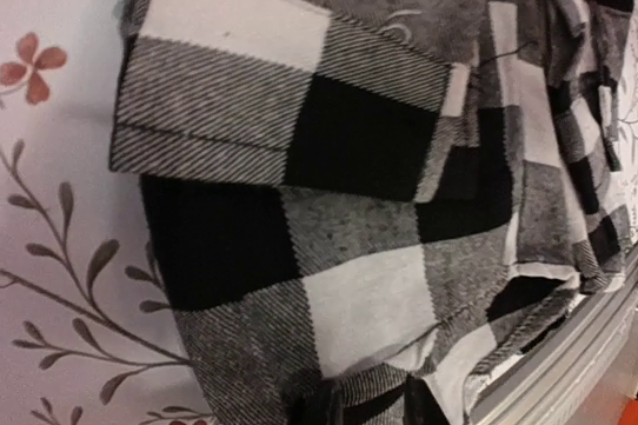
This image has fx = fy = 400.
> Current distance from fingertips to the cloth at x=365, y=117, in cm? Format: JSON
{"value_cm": 7.0}
